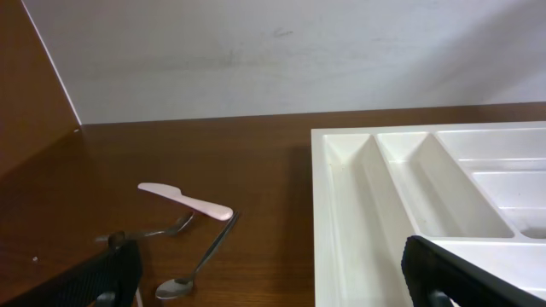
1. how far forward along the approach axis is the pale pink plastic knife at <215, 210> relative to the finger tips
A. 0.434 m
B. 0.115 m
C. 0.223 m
C
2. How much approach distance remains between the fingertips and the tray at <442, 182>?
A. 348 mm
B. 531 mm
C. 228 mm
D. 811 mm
C
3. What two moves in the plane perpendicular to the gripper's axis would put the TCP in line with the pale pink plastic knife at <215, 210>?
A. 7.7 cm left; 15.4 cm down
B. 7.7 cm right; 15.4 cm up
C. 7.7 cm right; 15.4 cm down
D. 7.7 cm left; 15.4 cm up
A
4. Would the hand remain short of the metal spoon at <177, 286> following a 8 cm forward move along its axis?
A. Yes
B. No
A
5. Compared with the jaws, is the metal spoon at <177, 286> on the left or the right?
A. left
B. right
A
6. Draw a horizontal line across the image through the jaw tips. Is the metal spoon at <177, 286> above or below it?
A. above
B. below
B
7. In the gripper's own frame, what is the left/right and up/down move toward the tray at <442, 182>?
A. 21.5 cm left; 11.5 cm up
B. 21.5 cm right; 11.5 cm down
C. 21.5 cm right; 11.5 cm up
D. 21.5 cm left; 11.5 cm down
B
